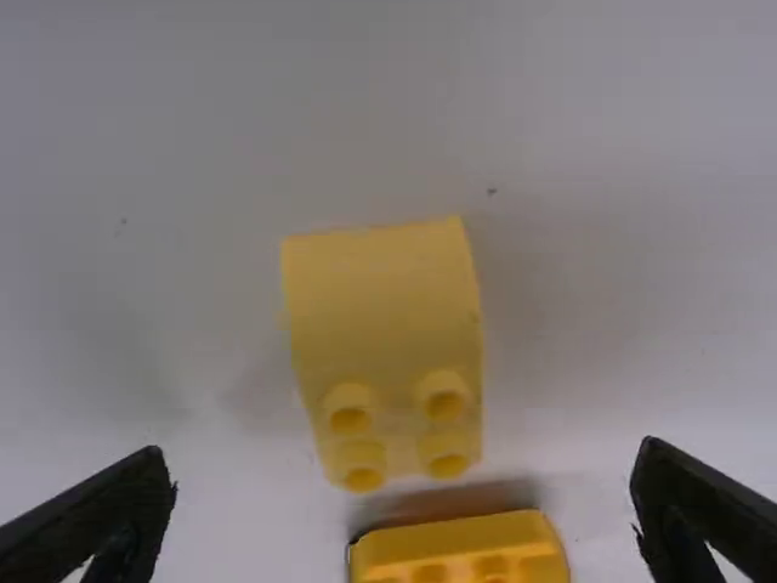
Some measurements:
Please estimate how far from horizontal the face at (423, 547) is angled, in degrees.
86 degrees
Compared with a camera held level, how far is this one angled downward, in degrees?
56 degrees
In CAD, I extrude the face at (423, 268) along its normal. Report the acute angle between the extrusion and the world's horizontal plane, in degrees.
30 degrees
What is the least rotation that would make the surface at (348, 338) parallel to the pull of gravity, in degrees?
59 degrees
